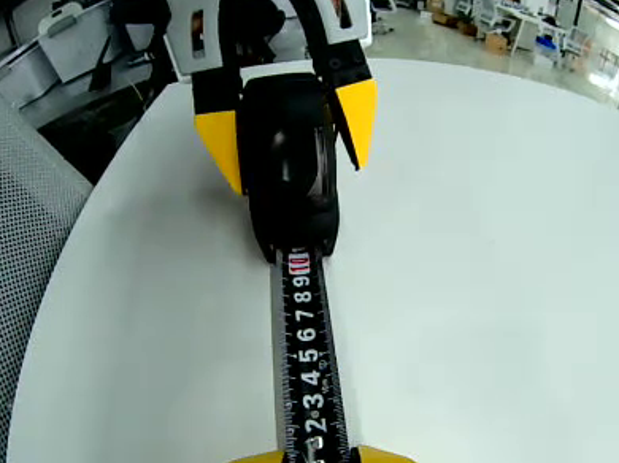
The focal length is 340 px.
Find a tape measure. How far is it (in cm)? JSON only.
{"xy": [315, 436], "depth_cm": 11.7}
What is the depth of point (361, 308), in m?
0.164
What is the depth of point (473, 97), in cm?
32.4
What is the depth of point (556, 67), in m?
2.710
